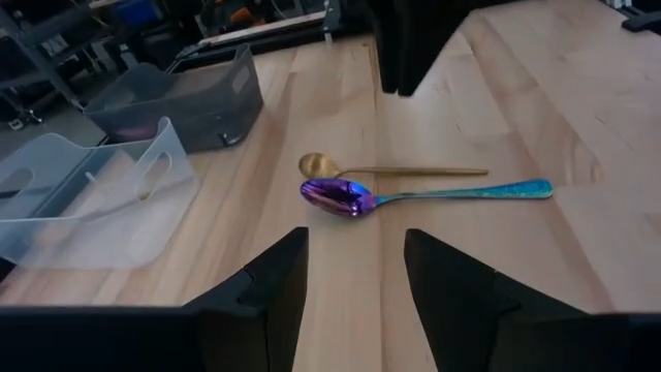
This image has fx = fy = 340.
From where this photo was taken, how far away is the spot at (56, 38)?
3.088 metres
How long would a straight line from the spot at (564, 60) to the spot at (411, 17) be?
0.285 metres
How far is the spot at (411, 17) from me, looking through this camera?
0.225 metres
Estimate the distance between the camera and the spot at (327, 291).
0.249 metres
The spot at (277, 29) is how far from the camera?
0.684 metres
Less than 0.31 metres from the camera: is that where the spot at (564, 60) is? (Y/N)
N
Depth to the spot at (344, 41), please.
0.598 metres
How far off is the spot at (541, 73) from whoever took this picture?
0.389 metres
